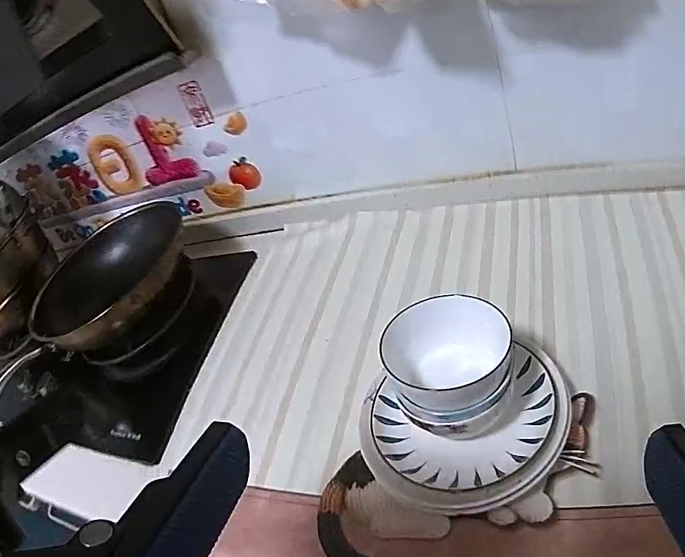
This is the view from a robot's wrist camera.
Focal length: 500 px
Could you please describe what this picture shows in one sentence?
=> A stack of bowls and plates sits on a striped counter covering beside a black stove with a pan on it, with dark gripper fingers visible at the bottom edges.
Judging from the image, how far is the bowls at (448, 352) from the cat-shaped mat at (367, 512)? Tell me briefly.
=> Roughly 0.178 meters in a straight line.
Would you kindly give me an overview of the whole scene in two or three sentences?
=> White bowls are stacked on patterned plates, which rest on a cat-shaped mat on a striped surface. To the left, a dark pan sits on a black stove, and colorful stickers decorate the pale wall behind it. Two dark gripper fingers reach in from the bottom corners.
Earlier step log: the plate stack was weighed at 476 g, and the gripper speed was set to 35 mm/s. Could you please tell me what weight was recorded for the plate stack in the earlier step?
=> It was 476 g.
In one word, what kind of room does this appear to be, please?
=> Kitchen
